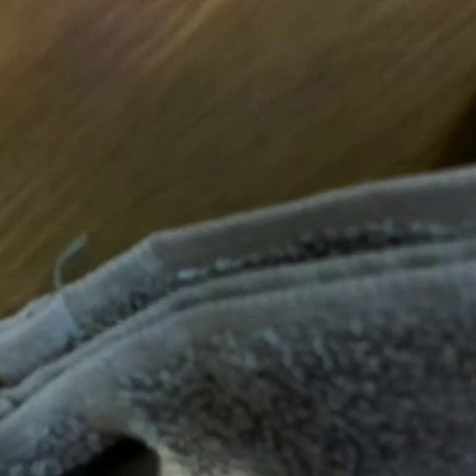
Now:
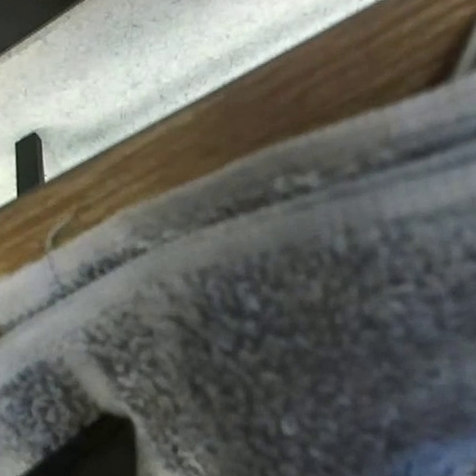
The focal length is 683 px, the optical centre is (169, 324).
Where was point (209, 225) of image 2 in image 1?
moved
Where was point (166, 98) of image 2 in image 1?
out of view
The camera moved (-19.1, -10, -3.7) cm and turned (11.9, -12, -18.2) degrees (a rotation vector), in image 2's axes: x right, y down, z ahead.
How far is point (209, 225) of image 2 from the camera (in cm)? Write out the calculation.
In image 1: it moved, so can't triangulate
Estimated depth ~ 12.2 cm
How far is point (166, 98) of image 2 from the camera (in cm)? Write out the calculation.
In image 1: out of view, so can't triangulate
Estimated depth ~ 86.4 cm
